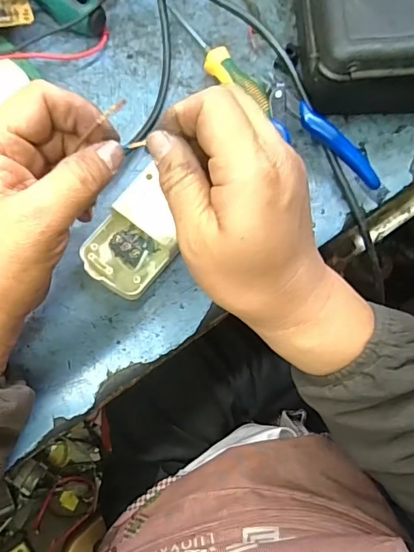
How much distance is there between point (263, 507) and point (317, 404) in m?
0.107

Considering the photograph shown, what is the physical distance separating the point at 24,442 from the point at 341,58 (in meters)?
0.376

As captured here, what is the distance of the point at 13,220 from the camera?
0.230 metres

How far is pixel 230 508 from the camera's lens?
34.9cm

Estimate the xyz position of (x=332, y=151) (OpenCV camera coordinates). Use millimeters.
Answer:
(102, -99, 418)

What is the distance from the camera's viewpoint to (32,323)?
352 mm

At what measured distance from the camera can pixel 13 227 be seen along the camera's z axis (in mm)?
230

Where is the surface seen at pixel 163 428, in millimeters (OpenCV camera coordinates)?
(-47, 161, 467)

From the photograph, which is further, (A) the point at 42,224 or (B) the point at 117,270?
(B) the point at 117,270

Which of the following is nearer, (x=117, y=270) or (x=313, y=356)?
(x=313, y=356)

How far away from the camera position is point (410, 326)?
0.303m

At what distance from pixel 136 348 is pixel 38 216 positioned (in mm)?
152

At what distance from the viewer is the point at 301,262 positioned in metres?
0.274

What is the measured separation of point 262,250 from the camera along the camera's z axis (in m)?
0.245

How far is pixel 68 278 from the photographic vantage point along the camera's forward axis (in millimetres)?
371

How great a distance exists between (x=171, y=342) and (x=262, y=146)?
0.170 metres

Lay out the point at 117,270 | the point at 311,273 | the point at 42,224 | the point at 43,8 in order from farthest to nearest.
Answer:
the point at 43,8 > the point at 117,270 > the point at 311,273 > the point at 42,224

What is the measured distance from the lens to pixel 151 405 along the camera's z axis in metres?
0.464

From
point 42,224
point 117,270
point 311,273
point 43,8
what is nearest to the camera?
point 42,224

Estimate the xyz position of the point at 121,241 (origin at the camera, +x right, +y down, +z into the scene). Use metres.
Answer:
(-0.066, -0.024, 0.353)

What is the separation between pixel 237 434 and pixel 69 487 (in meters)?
0.710

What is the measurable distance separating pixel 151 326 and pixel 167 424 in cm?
15.7

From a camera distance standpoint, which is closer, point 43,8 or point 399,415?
point 399,415
